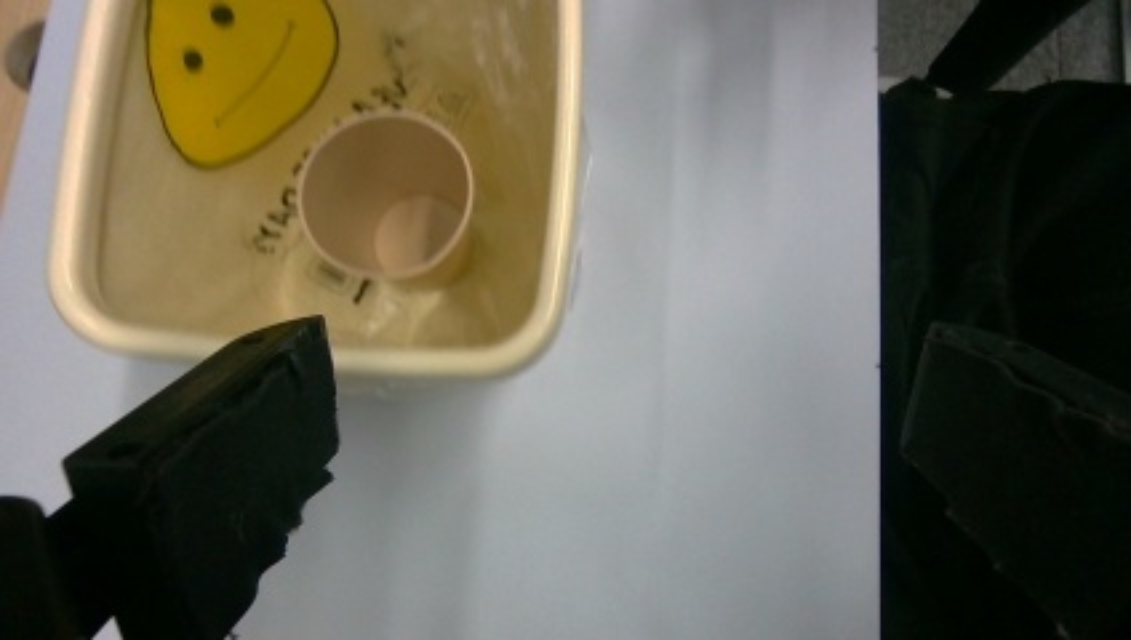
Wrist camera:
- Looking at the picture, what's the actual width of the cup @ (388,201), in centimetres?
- 8.5 cm
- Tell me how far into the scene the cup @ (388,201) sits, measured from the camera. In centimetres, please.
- 31.1 cm
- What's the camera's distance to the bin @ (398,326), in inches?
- 12.4 in
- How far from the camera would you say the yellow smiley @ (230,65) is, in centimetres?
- 23.2 cm
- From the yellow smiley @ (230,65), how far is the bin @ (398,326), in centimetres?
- 14.3 cm
